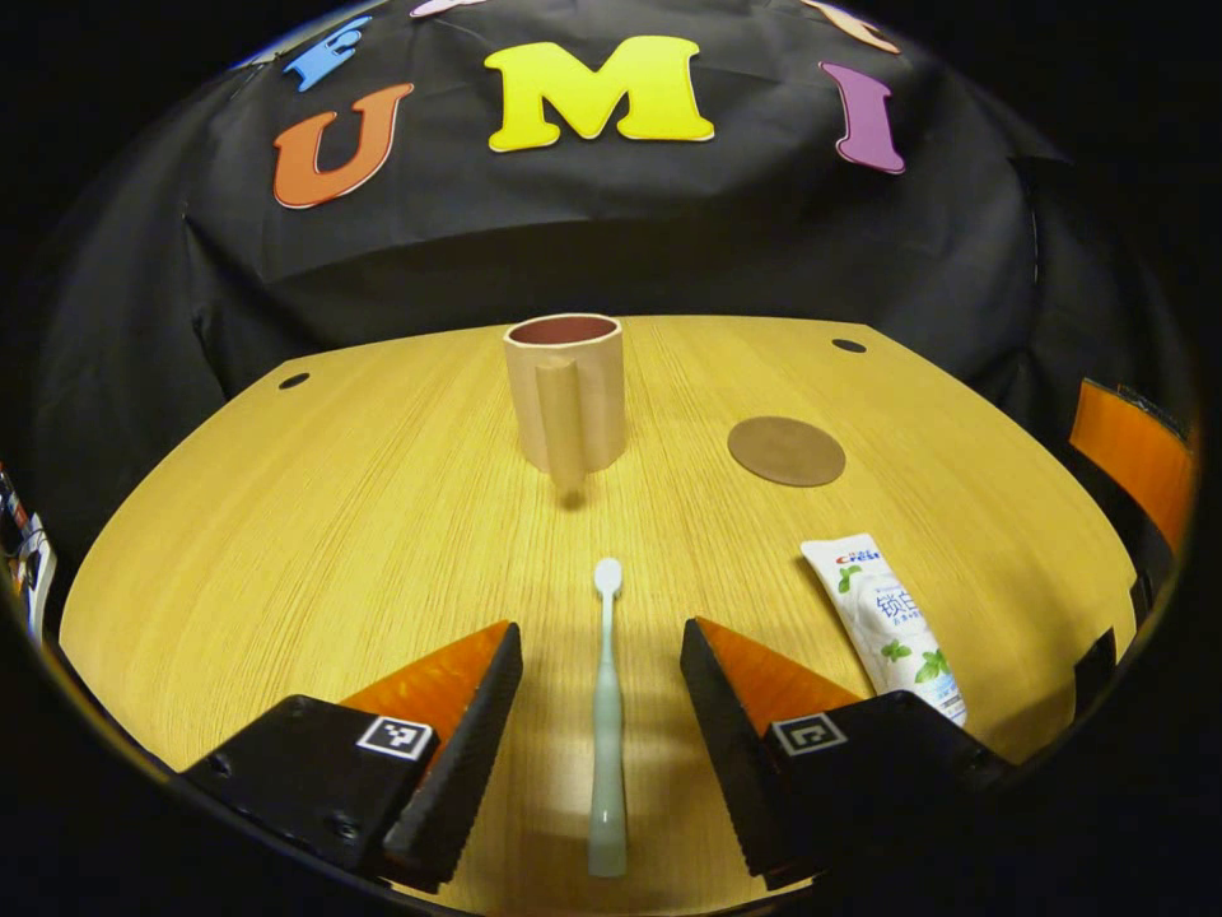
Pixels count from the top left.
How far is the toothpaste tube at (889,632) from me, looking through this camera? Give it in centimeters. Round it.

12 cm

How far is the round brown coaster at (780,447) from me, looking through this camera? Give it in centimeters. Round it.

27 cm

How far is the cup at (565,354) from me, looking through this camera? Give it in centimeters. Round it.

20 cm

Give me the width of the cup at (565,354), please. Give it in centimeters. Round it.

6 cm

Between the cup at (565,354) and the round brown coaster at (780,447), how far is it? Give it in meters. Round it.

0.17 m

